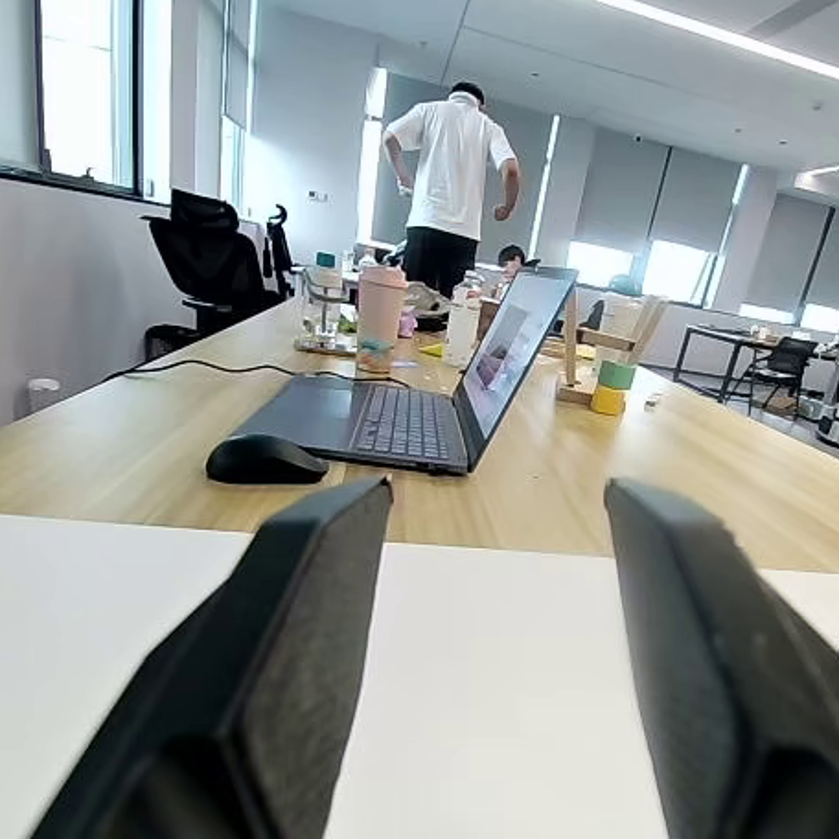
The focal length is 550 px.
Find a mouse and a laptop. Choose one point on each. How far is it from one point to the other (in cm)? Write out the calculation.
Mouse: at (249, 460), depth: about 44.2 cm
Laptop: at (370, 424), depth: about 61.1 cm
Offset in the image plane: about 7.1 cm
Depth offset = 61.1 - 44.2 = 16.9 cm
Distance = sqrt(offset in the image plane^2 + depth offset^2) = sqrt(7.1^2 + 16.9^2) = 18.3 cm
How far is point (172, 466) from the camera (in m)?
0.44
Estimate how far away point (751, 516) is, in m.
0.57
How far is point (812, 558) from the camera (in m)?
0.51
